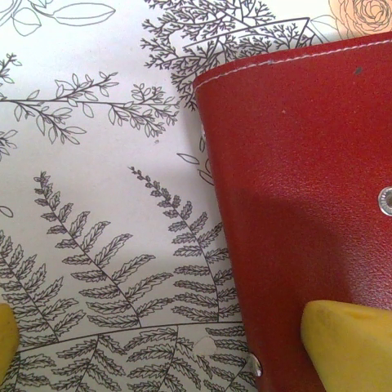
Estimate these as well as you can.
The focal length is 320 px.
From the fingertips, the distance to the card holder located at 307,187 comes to 55 mm.
